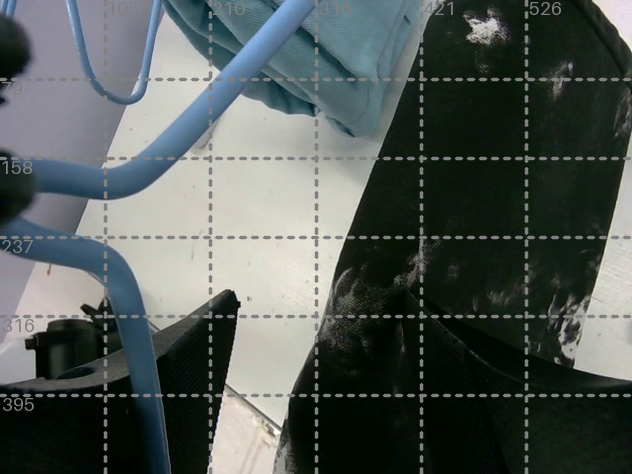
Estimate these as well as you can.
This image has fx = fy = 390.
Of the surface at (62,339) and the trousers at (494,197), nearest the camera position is the trousers at (494,197).
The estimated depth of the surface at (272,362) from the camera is 18 inches.
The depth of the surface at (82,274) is 25 inches.
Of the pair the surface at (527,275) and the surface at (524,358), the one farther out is the surface at (527,275).
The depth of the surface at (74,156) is 26 inches.
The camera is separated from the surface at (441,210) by 6 inches.
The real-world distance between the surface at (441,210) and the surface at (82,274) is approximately 26 inches.
